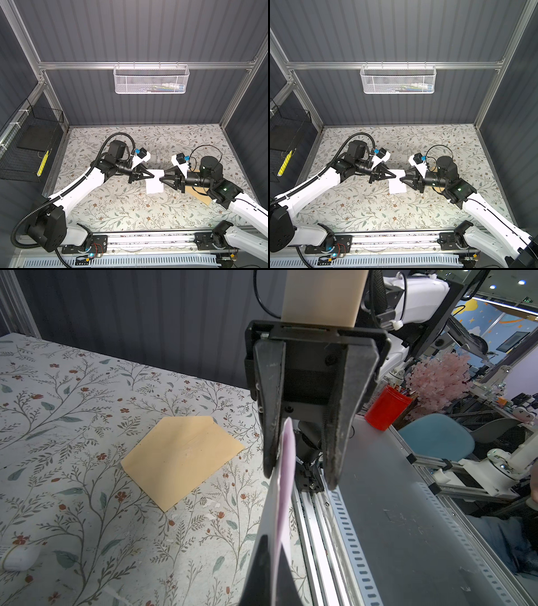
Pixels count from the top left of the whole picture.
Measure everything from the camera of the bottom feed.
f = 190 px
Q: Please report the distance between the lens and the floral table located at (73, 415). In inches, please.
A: Roughly 15.1 in from the viewpoint.
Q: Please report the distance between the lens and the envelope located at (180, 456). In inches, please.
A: Roughly 15.6 in from the viewpoint.
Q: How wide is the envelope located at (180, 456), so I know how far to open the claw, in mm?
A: I'd estimate 217 mm.
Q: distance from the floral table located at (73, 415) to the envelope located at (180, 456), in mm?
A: Estimated: 226 mm.
